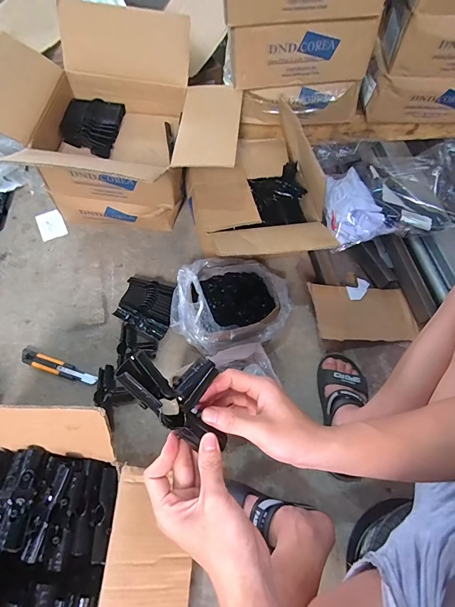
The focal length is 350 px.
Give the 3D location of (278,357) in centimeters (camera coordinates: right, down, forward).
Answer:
(11.9, 12.6, 82.1)

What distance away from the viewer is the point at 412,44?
2.549ft

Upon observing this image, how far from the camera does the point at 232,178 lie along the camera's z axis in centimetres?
89.3

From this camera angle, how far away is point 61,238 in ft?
3.10

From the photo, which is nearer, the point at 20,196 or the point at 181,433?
the point at 181,433

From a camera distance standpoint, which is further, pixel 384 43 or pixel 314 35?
pixel 384 43

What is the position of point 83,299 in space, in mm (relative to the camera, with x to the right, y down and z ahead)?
(-356, -9, 872)

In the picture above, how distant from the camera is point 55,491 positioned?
53.9 centimetres

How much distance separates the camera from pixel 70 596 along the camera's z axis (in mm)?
505

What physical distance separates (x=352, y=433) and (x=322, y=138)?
90.0 cm

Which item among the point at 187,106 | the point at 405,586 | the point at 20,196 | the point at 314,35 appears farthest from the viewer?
the point at 20,196

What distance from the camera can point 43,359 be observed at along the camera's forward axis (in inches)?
31.42

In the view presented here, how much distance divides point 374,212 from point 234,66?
0.47 m

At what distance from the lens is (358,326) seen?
0.83 m

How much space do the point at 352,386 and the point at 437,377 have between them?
0.739ft

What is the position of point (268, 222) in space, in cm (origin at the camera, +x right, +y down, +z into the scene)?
(10.0, -19.8, 85.4)

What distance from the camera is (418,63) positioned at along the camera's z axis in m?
0.81

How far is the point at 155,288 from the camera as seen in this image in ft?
2.82

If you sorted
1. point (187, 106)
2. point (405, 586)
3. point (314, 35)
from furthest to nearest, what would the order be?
point (187, 106)
point (314, 35)
point (405, 586)

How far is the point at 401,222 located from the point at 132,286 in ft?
2.24

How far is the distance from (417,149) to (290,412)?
3.605ft

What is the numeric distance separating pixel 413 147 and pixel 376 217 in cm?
43.1
